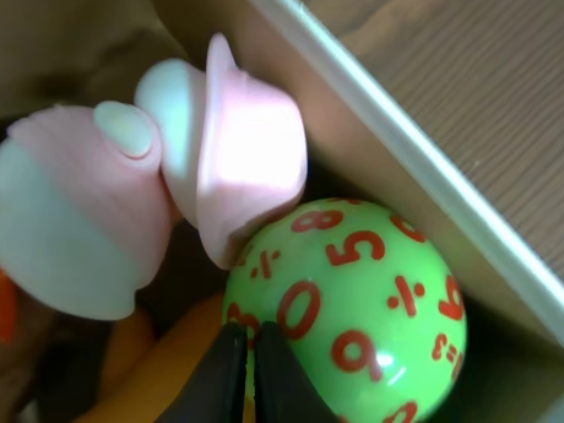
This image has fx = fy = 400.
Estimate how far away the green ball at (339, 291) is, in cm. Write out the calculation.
Real size ~ 5.5 cm
Edges: (263, 229), (453, 384)
Apparent size = sqrt((453 - 263)**2 + (384 - 229)**2) = 245 px
Depth = focal length * real size / apparent size = 400 * 5.5 / 245 = 9.0 cm
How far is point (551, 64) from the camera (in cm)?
18.8
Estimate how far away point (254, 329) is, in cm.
9.0
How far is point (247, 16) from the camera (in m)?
0.098
